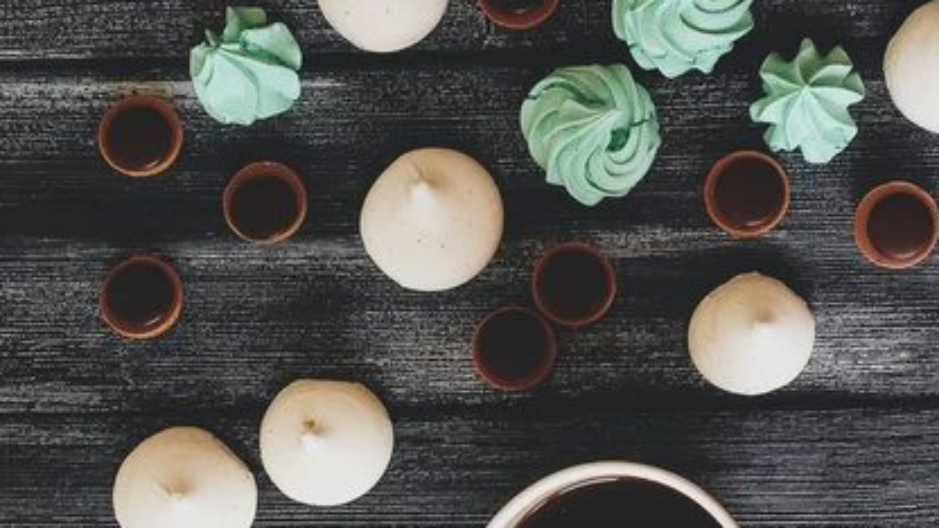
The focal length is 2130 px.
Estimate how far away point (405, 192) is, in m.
0.609
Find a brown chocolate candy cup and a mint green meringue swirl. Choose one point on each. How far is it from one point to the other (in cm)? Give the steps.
Brown chocolate candy cup: at (883, 251), depth ~ 62.0 cm
Mint green meringue swirl: at (592, 129), depth ~ 60.5 cm
Gap in the image plane ~ 9.1 cm
Depth gap = 62.0 - 60.5 = 1.5 cm
Total distance = sqrt(gap in the image plane**2 + depth gap**2) = sqrt(9.1**2 + 1.5**2) = 9.2 cm
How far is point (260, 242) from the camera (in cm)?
62.7
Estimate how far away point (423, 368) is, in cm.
63.1
